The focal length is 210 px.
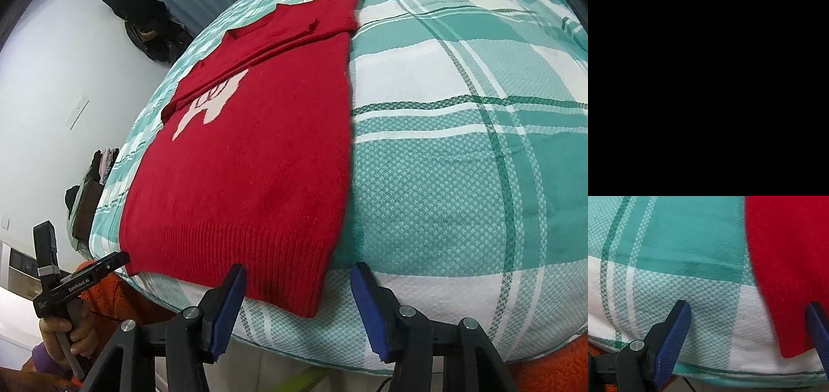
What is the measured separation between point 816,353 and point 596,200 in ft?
0.673

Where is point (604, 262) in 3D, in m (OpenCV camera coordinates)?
(-0.070, -0.018, 0.125)

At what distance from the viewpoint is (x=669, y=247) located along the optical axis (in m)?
0.124

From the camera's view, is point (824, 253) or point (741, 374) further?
point (741, 374)

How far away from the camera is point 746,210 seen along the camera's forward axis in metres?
0.121

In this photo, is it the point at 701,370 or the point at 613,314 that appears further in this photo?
the point at 701,370

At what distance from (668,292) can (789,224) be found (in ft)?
0.280

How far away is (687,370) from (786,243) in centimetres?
12.4

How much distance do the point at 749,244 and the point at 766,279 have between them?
0.077ft

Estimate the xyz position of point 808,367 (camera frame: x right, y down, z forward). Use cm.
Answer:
(7.3, 6.1, 14.1)

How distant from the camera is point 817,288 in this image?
0.357 ft

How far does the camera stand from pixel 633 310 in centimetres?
13.1

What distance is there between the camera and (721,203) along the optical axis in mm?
126

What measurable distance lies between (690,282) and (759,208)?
0.063 meters

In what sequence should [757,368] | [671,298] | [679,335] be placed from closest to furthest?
[679,335]
[671,298]
[757,368]

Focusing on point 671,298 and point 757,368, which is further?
point 757,368

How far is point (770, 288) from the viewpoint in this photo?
11.4cm

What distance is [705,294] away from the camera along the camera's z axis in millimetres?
122

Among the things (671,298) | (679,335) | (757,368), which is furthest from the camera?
(757,368)

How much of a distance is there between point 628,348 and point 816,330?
0.288ft

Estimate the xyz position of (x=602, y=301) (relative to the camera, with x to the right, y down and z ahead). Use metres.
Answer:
(-0.075, 0.008, 0.133)

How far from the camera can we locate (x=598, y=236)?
0.127 metres

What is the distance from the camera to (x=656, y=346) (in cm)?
8.4
